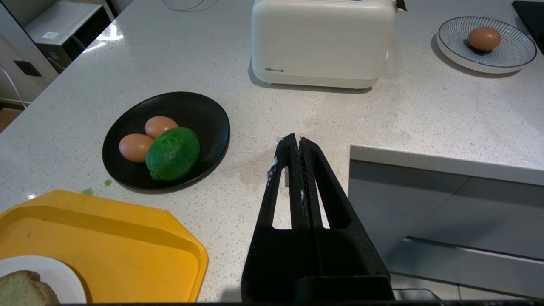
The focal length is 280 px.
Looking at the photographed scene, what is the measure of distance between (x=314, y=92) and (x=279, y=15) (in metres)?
0.162

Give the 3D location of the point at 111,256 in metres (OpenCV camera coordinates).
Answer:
(-0.209, 0.131, 0.359)

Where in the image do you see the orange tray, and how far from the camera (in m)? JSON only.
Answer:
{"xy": [127, 250], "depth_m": 0.363}

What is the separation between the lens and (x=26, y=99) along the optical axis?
5.241 feet

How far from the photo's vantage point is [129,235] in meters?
0.370

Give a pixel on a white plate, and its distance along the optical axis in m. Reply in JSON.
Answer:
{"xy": [64, 280], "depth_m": 0.339}

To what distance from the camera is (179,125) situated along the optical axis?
0.483m

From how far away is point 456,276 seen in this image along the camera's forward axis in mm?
954

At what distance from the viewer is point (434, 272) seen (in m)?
0.970

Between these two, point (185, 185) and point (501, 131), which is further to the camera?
point (501, 131)

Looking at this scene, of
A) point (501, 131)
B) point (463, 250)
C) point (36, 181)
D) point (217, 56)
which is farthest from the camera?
point (463, 250)

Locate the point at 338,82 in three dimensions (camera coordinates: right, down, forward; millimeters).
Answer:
(120, -134, 502)

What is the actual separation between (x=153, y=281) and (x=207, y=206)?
0.115 meters

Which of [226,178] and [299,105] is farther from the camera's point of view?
[299,105]

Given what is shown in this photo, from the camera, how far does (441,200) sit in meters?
0.581

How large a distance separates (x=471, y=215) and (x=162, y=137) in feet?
2.149

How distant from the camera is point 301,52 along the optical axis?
45.9 centimetres

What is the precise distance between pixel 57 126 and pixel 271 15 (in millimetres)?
426

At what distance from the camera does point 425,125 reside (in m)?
0.477
